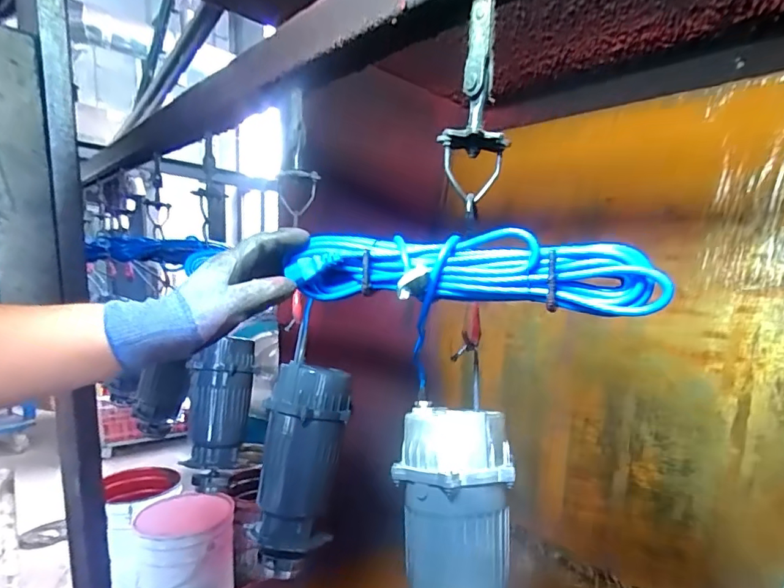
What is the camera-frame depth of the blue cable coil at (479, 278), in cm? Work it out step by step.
Edges: (291, 259), (672, 281)
Real size parallel to the image plane: about 36.9 cm
Size in pixels = sqrt((672 - 291)^2 + (281 - 259)^2) = 382 px
Focal length: about 470 px
Depth = focal length * real size / size in pixels = 470 * 36.9 / 382 = 45.4 cm
